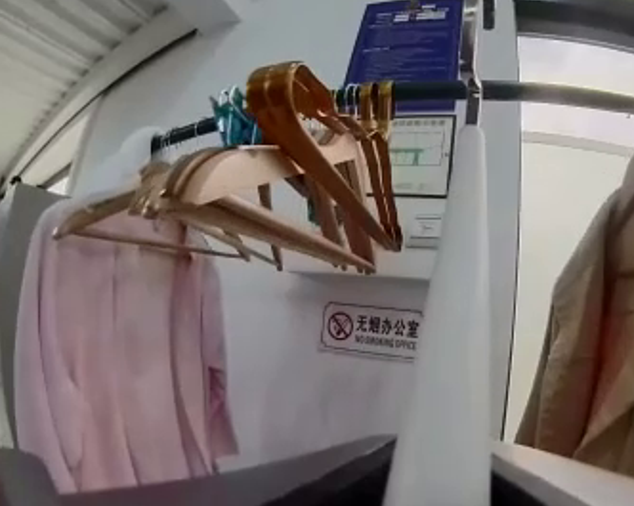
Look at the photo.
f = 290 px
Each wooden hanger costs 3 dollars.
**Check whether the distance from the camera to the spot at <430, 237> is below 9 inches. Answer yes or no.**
No.

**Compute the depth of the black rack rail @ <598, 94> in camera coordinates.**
I'd say 8 inches.

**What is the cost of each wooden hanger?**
3 dollars

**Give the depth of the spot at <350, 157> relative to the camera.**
Approximately 13 inches.

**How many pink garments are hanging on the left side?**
There is one pink garment hanging on the left.

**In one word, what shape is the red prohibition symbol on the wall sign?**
Circle

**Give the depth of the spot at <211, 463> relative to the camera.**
Somewhere near 24 inches.

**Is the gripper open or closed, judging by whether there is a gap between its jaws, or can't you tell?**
Can't tell from this photo

